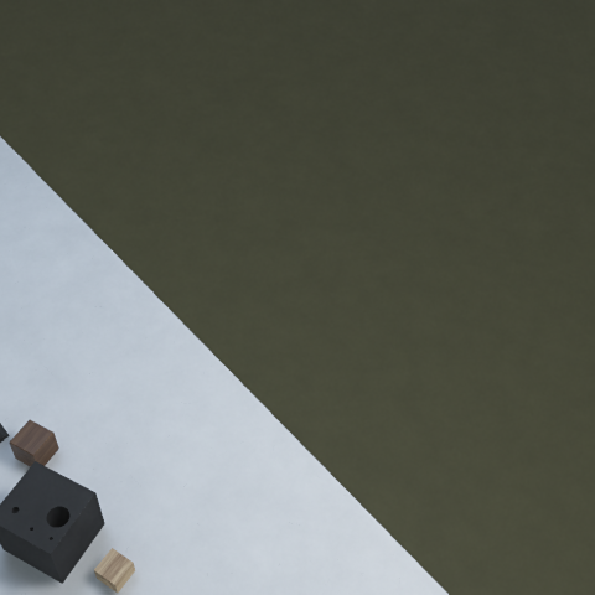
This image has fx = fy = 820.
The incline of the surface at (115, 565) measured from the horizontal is 0°.
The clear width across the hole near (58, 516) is 0.03 m.
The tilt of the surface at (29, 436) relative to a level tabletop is 0°.
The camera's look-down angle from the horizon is 47°.
